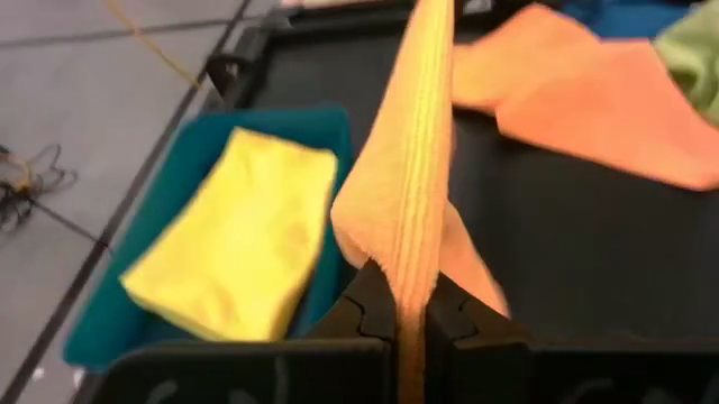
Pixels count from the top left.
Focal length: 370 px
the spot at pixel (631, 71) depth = 326 millimeters
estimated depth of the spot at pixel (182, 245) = 335 millimeters
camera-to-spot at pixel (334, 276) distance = 295 millimeters
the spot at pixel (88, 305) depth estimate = 286 millimeters
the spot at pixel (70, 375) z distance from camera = 1283 millimeters
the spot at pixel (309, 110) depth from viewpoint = 359 millimeters
